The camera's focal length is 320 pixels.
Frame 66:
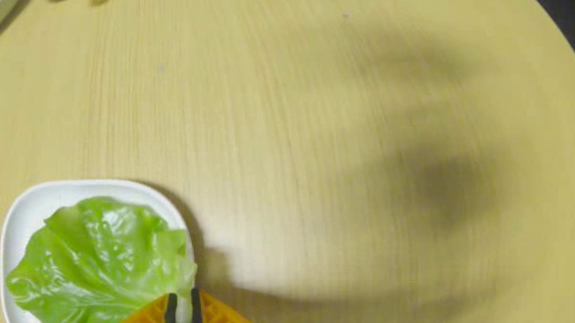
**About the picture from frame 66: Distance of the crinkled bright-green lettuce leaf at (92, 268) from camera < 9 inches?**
yes

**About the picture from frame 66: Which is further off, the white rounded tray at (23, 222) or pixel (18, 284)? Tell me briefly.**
The white rounded tray at (23, 222) sits farther back.

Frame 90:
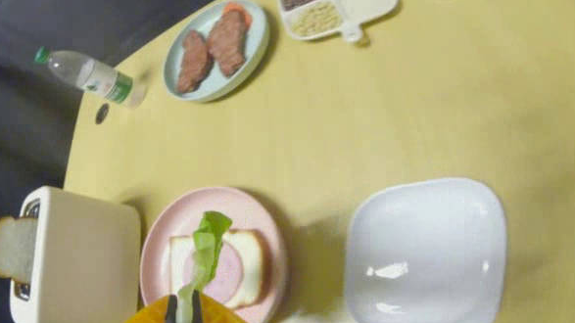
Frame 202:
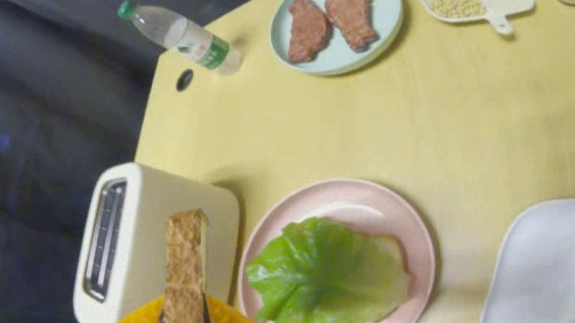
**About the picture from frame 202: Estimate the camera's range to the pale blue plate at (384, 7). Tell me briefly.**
Approximately 14.5 inches.

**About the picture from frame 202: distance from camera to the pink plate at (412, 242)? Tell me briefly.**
Its depth is about 10.3 inches.

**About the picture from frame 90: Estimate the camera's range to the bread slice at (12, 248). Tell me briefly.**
10.5 inches or so.

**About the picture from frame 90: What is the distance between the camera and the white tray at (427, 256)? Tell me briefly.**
Roughly 9.7 inches.

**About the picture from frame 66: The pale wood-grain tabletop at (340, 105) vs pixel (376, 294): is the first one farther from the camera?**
yes

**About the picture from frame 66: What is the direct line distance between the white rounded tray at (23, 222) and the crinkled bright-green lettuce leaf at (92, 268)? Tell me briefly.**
About 3.2 inches apart.

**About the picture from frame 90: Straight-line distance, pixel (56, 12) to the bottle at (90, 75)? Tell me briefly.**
About 13.7 inches.

